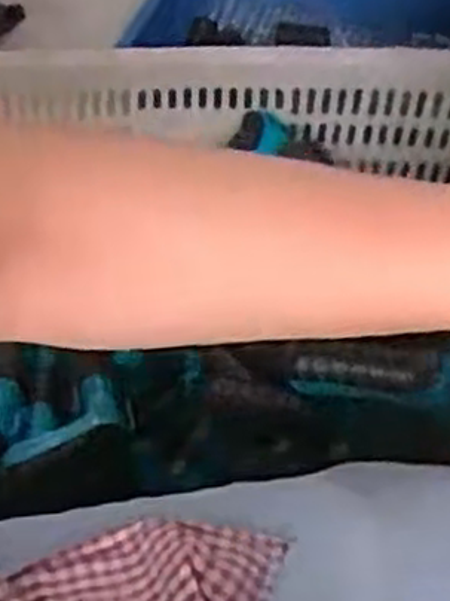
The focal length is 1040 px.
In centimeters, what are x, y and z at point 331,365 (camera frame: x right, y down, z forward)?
(7.1, 4.2, 73.1)

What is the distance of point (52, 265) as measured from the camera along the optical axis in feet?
1.15

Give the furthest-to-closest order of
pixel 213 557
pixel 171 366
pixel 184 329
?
pixel 171 366 → pixel 213 557 → pixel 184 329

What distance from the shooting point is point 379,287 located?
0.37 metres

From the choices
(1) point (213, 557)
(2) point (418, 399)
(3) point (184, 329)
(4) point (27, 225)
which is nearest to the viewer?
(4) point (27, 225)

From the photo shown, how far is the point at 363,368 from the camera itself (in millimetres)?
727

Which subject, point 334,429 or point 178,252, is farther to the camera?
point 334,429

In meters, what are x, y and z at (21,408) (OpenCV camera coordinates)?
(-0.170, 0.090, 0.880)

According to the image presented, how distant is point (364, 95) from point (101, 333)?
0.55 meters

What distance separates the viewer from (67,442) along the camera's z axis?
32.39 inches

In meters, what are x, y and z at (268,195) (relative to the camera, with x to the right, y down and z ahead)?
(0.015, -0.036, 0.363)

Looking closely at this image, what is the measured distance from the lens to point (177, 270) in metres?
0.36

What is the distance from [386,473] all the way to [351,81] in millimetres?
413

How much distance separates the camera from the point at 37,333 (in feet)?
1.24

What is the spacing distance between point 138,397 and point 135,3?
64.2cm

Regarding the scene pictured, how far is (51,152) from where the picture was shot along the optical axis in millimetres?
339

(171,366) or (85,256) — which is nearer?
(85,256)

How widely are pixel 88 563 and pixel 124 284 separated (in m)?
0.18

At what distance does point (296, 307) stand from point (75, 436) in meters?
0.48

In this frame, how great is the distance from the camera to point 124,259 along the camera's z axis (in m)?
0.36

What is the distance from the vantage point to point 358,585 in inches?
19.34

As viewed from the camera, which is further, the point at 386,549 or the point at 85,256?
the point at 386,549

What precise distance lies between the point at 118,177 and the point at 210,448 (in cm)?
44.1
